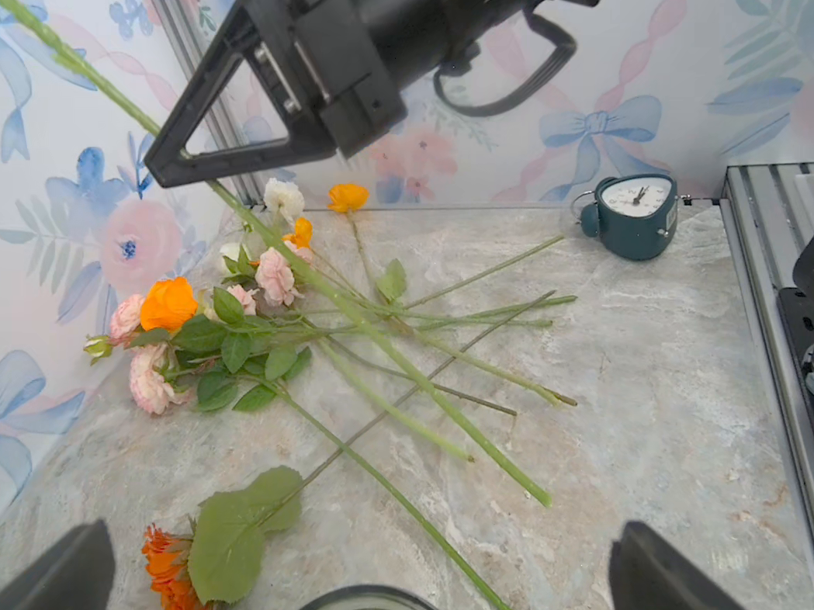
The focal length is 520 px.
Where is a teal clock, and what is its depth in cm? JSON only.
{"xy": [628, 215], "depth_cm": 56.0}
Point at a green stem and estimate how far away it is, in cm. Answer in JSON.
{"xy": [405, 419], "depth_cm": 49.1}
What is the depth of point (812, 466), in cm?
39.0
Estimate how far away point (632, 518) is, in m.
0.397
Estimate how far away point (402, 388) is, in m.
0.536
